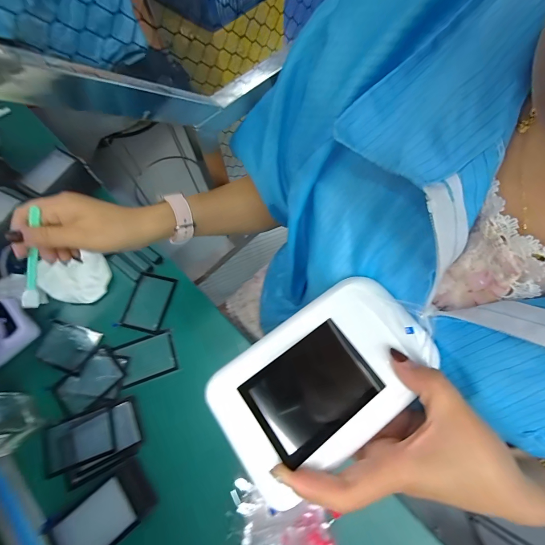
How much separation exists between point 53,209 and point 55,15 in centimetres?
15.0

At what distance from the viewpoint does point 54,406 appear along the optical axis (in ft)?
1.186

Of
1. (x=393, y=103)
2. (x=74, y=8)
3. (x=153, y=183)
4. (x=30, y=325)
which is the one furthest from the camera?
(x=153, y=183)

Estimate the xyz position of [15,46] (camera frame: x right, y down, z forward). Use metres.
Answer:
(-0.169, -0.149, 0.189)

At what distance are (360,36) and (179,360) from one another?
14.79 inches

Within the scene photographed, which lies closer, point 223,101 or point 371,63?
point 371,63

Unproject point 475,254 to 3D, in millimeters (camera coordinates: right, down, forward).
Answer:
(113, -10, 160)

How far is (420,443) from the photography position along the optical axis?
0.565 ft

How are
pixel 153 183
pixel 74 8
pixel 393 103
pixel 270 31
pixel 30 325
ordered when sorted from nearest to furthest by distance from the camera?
1. pixel 393 103
2. pixel 74 8
3. pixel 270 31
4. pixel 30 325
5. pixel 153 183

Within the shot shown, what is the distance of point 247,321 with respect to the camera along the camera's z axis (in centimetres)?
54.7

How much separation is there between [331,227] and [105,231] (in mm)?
212

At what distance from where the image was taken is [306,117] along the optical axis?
0.702 ft

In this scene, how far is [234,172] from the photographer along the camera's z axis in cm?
44.3

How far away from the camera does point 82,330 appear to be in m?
0.400

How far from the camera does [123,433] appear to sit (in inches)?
13.74

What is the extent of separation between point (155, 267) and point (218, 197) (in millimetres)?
156

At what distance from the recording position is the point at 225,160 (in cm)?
40.9

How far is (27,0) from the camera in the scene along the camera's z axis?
0.180 metres

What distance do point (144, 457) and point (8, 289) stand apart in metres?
0.310

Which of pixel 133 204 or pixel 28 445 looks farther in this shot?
pixel 133 204

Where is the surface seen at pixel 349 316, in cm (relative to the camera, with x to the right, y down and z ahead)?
(5.6, 3.2, 21.1)

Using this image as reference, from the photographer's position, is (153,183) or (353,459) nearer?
(353,459)

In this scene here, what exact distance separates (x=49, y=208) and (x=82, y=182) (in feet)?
0.802
